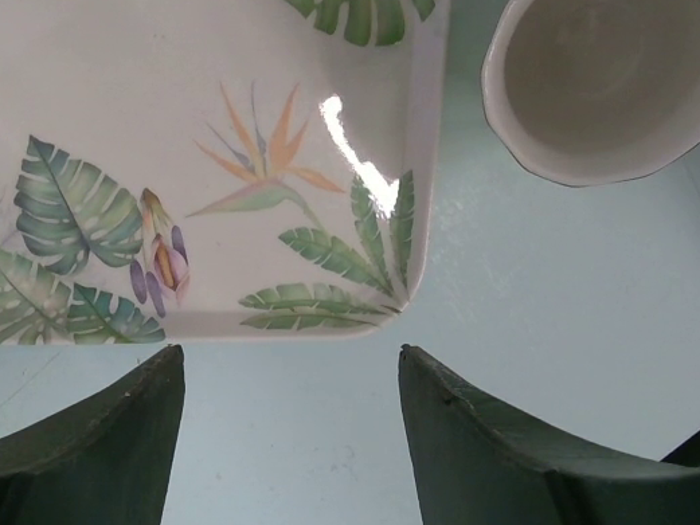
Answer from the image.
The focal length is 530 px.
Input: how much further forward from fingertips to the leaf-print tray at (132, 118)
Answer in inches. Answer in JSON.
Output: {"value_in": 5.6}
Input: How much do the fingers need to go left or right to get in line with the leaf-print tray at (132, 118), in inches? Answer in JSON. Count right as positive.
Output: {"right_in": -3.0}
